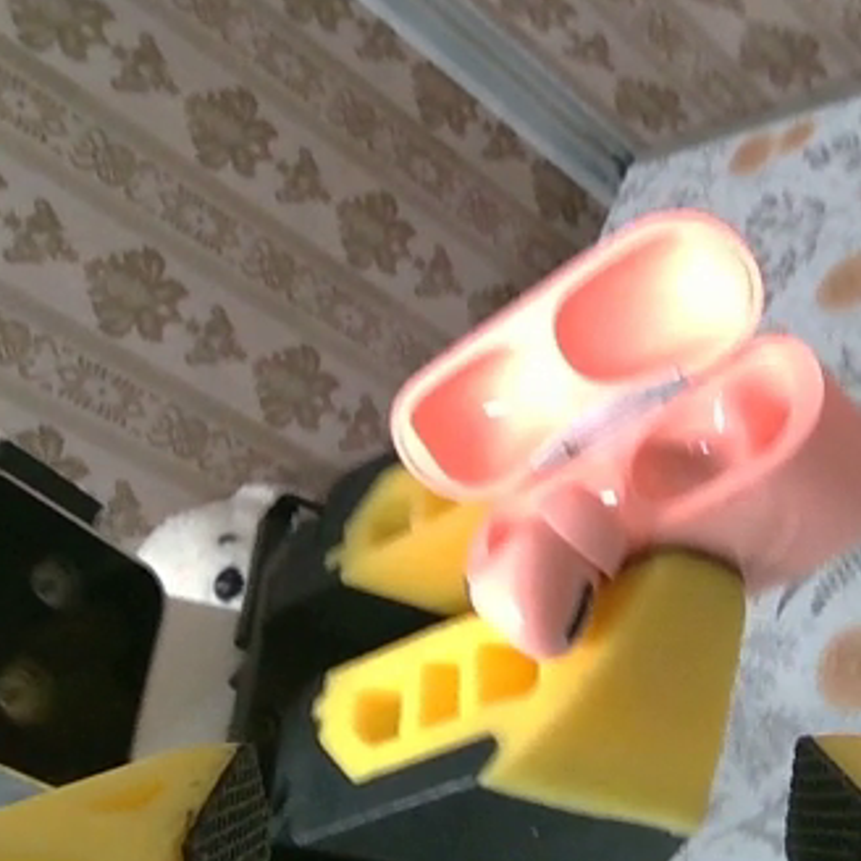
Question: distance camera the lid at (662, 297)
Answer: roughly 13.7 cm

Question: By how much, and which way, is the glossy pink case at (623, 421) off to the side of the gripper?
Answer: right by 1.4 cm

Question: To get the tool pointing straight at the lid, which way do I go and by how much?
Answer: right by 1.9 cm, up by 2.5 cm

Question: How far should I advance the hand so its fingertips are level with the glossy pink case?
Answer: roughly 5.9 cm

